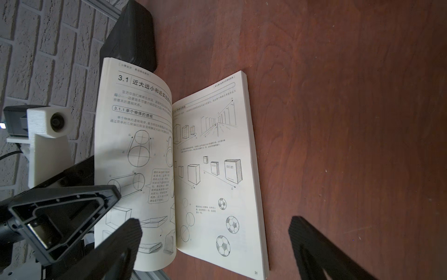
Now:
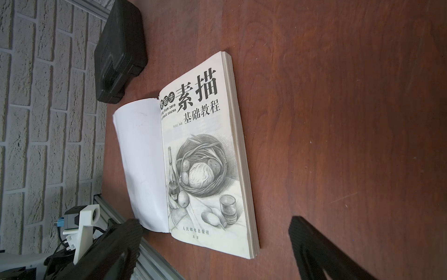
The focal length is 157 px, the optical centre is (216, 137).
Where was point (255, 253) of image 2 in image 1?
[265, 275]
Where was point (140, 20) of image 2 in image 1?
[151, 24]
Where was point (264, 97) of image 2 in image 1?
[280, 120]
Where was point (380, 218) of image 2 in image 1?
[393, 254]
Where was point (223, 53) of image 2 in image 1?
[241, 72]
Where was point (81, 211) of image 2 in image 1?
moved
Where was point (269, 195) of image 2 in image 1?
[280, 218]
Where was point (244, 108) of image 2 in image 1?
[258, 128]
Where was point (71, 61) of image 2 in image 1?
[74, 57]
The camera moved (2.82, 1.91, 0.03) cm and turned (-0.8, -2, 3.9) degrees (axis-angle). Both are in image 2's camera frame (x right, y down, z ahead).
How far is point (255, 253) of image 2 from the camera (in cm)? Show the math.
In image 1: (265, 275)
Lens distortion: small, but non-square pixels can throw off triangulation
Estimated depth ≈ 19.6 cm
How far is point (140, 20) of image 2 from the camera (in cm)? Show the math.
In image 1: (151, 24)
Lens distortion: small, but non-square pixels can throw off triangulation
Estimated depth ≈ 44.6 cm
